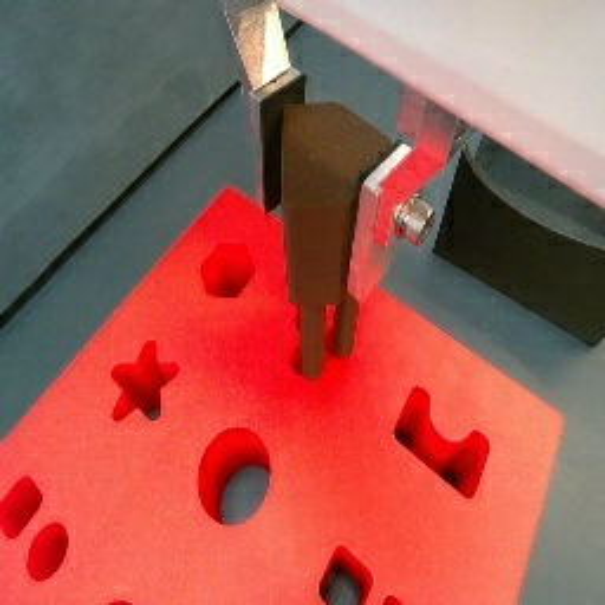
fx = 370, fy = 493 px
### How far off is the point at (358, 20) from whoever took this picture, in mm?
That's 74 mm.

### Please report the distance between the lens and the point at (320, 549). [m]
It's roughly 0.162 m from the lens.

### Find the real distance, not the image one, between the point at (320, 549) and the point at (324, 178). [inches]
4.7 in or so.

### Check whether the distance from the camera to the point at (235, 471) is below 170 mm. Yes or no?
No

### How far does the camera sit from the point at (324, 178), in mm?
Looks like 116 mm.

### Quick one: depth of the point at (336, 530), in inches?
6.5 in or so.

